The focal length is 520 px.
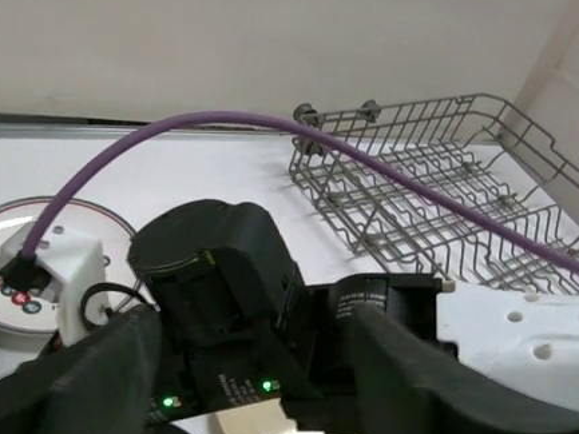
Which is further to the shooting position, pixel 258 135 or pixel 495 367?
pixel 258 135

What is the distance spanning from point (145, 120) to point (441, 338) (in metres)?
0.603

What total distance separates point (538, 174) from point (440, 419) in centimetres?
99.4

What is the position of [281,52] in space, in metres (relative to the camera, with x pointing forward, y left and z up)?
(0.753, 0.012, 0.230)

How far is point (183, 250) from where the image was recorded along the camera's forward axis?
0.787 ft

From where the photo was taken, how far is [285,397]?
0.856 feet

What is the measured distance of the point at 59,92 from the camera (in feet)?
2.198

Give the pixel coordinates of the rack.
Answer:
(470, 194)

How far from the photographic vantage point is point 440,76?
895 millimetres

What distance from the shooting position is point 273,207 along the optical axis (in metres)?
0.672

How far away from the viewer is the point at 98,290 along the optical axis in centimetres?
28.4

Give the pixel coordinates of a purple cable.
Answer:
[241, 118]

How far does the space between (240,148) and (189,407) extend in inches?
19.84

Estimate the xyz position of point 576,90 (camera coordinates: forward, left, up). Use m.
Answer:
(0.922, -0.491, 0.216)

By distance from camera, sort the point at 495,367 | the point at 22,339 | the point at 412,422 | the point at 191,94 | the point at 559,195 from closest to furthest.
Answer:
the point at 412,422
the point at 495,367
the point at 22,339
the point at 191,94
the point at 559,195

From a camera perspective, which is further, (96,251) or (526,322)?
(96,251)

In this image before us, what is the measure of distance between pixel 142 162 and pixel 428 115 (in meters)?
0.499

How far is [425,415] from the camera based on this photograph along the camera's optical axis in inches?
2.97

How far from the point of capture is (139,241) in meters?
0.259
